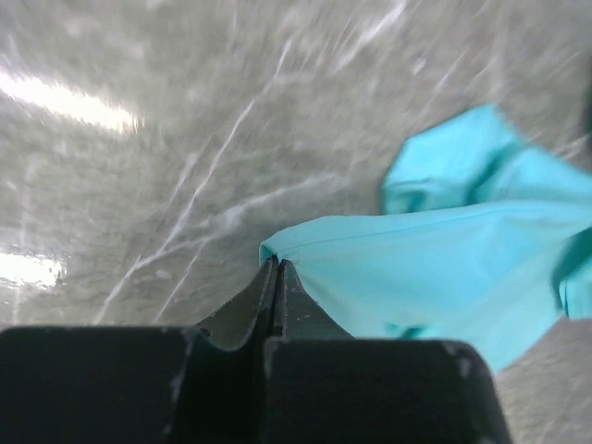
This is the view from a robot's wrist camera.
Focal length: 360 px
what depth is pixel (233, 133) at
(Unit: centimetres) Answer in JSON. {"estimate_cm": 22.9}
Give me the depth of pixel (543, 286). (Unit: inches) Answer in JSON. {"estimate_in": 14.3}
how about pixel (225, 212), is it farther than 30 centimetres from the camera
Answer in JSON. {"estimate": false}
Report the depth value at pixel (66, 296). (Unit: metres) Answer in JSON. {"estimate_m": 0.202}
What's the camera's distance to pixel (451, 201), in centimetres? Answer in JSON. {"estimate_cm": 30.8}
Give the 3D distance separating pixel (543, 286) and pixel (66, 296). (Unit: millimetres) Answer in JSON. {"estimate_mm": 415}
